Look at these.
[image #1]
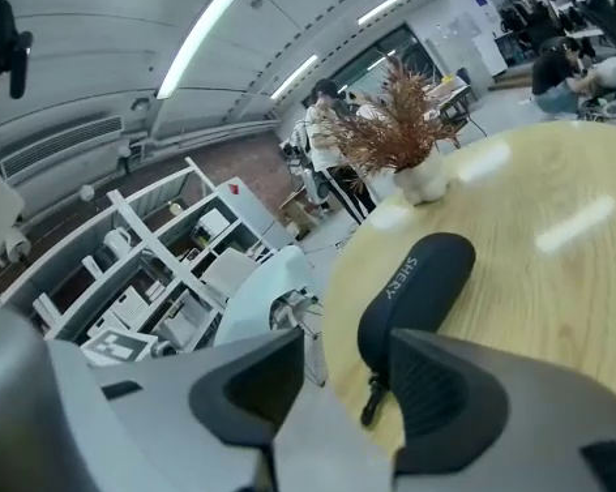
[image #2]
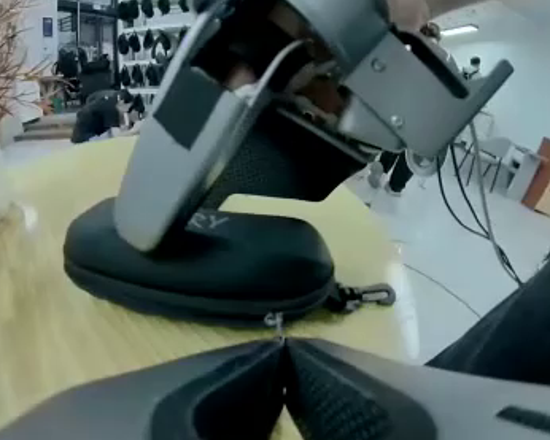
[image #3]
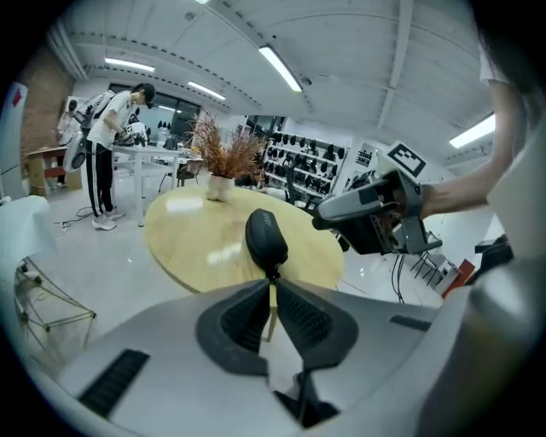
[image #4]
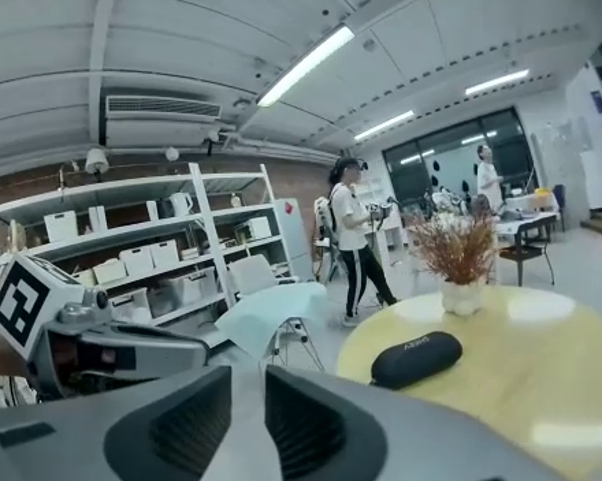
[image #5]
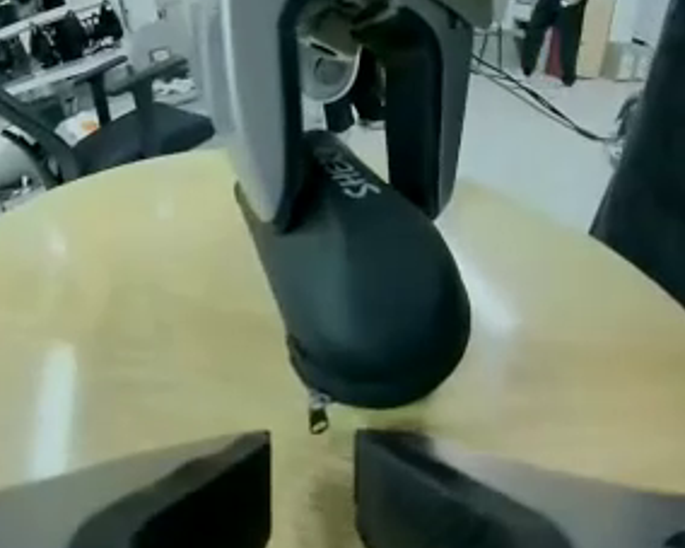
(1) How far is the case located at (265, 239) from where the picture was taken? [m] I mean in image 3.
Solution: ~0.201 m
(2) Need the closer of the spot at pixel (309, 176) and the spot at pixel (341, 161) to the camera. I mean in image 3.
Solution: the spot at pixel (341, 161)
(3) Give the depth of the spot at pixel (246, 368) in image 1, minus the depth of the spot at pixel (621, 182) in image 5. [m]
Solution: -0.178 m
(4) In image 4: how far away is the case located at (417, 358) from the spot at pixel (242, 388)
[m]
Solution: ~1.508 m
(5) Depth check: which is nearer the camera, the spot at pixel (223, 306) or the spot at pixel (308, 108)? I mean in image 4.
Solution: the spot at pixel (223, 306)
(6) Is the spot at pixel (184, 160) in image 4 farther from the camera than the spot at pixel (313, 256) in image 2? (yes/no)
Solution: yes
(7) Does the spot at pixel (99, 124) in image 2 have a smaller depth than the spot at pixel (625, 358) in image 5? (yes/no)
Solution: no
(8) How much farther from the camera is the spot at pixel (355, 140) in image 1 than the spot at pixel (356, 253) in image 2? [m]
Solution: 0.093 m
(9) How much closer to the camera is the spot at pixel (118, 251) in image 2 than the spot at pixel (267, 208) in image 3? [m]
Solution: 0.377 m
